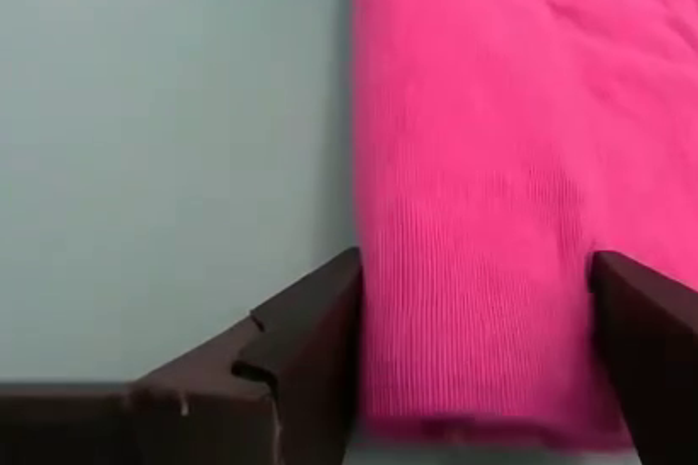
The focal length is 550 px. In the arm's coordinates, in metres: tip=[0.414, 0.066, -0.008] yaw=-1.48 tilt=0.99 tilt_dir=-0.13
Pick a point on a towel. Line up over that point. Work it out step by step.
Towel: at (559, 162)
Going straight down, the gripper lands at: (480, 273)
Error right in the image ~ 0.014 m
Error up in the image ~ 0.022 m
Image right, in the arm's axes = (cos(yaw), sin(yaw)) = (cos(-1.48), sin(-1.48)) = (0.091, -0.996)
Image up, in the arm's axes = (-sin(yaw), cos(yaw)) = (0.996, 0.091)
Move = error right * image right + error up * image up = 0.014 * (0.091, -0.996) + 0.022 * (0.996, 0.091) = (0.023, -0.012) m
Target = tip + move = (0.414, 0.066) + (0.023, -0.012) = (0.437, 0.054) m
Distance to move = sqrt(0.023**2 + (-0.012)**2) = 0.026 m
Lined up to begin with (within 0.02 m)? 0.026 >= 0.02, so no
